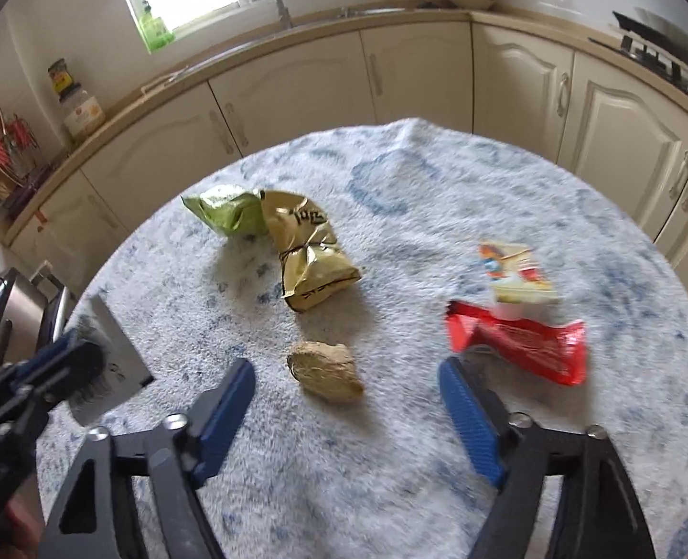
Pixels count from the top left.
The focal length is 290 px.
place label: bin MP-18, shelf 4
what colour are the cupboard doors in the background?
the cupboard doors are a creamy white.
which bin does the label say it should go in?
bin MP-18
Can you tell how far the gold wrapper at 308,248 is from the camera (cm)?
around 15 cm
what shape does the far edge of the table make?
the far edge of the table is curved.
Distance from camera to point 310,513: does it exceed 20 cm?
no
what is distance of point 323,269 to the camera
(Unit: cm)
around 14 cm
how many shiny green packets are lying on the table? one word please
one
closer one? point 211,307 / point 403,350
point 403,350
